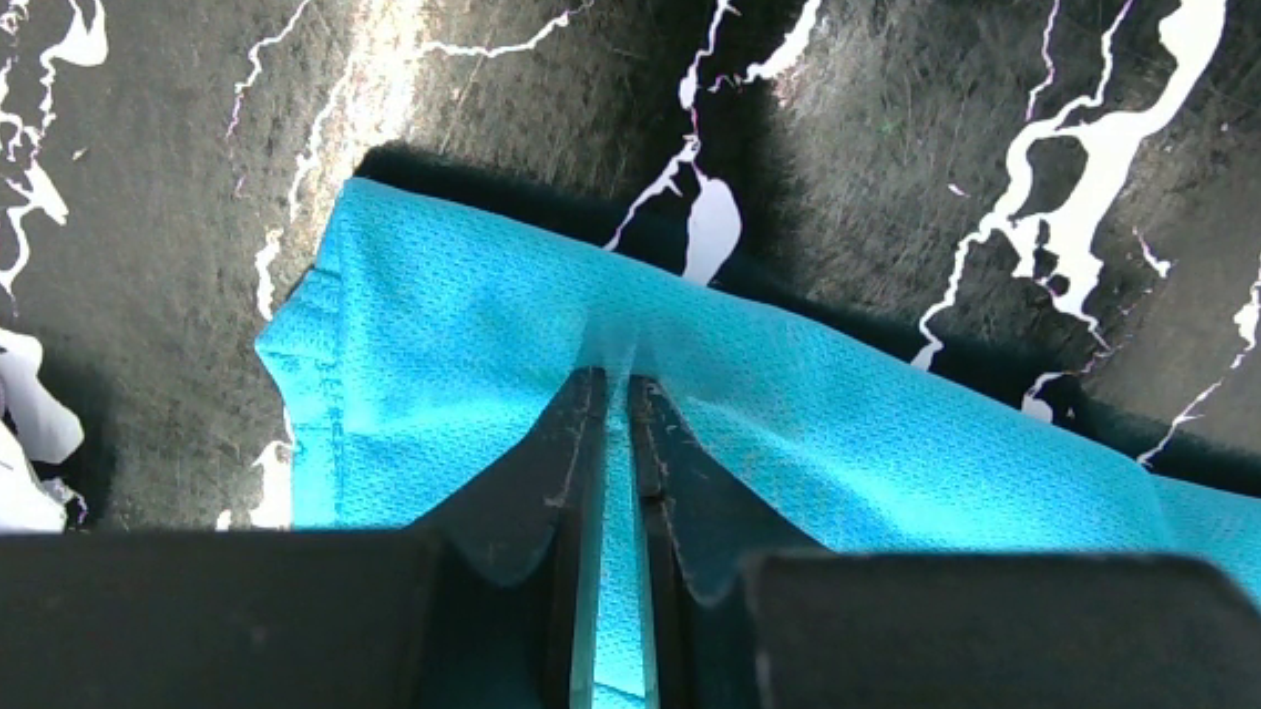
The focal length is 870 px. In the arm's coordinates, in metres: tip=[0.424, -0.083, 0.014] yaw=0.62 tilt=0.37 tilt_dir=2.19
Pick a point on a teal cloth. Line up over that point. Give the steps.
Teal cloth: at (417, 353)
Going straight down, the gripper lands at: (619, 396)
Gap right in the image ≈ -0.033 m
Gap up in the image ≈ 0.012 m
Image right, in the arm's axes = (cos(yaw), sin(yaw)) = (cos(0.62), sin(0.62)) = (0.814, 0.581)
Image up, in the arm's axes = (-sin(yaw), cos(yaw)) = (-0.581, 0.814)
Move = gap right × image right + gap up × image up = -0.033 × (0.814, 0.581) + 0.012 × (-0.581, 0.814) = (-0.034, -0.009) m
New position = tip + move = (0.424, -0.083) + (-0.034, -0.009) = (0.390, -0.092) m
Distance to move = √((-0.034)² + (-0.009)²) = 0.035 m
Lined up before the move (within 0.02 m)? 0.035 ≥ 0.02, so no
